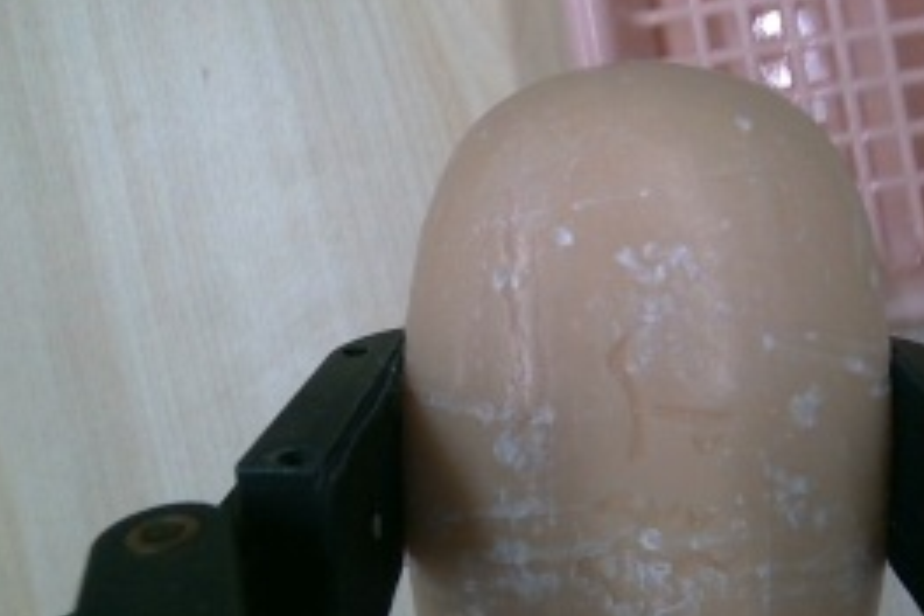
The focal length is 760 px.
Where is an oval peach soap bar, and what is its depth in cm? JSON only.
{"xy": [649, 351], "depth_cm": 7.0}
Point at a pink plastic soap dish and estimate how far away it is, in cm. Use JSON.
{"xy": [887, 8], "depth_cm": 13.8}
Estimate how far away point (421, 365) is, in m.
0.078
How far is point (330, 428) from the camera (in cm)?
7.1
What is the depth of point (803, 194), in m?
0.075
